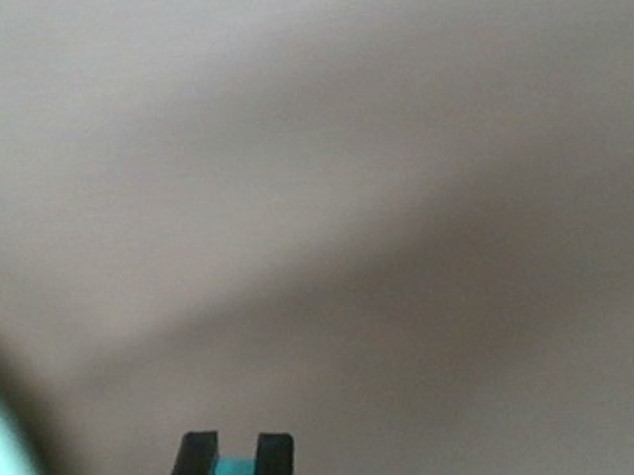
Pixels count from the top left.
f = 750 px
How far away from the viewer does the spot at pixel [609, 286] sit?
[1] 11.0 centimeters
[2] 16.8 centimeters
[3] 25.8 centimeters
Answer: [3] 25.8 centimeters
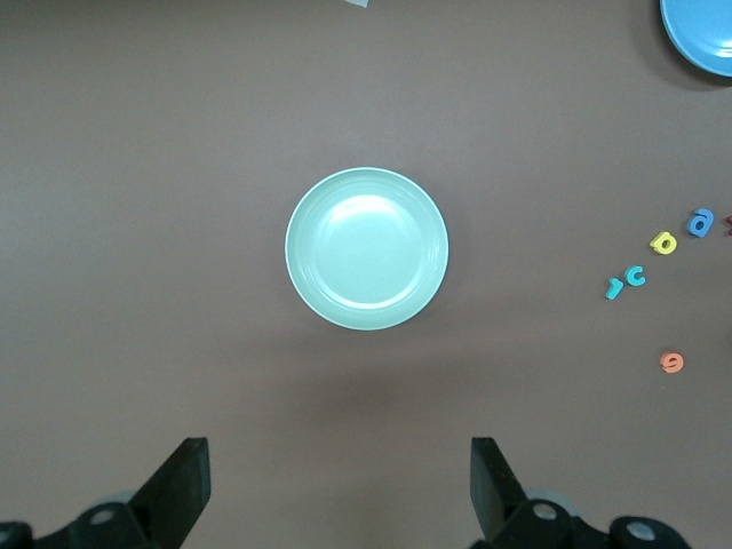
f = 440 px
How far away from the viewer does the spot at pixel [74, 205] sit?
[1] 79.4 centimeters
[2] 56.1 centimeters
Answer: [2] 56.1 centimeters
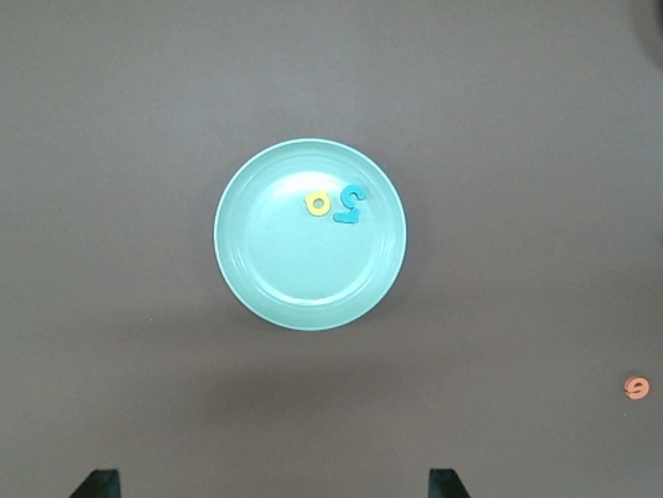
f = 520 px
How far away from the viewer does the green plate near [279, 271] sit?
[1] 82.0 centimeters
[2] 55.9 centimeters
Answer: [2] 55.9 centimeters
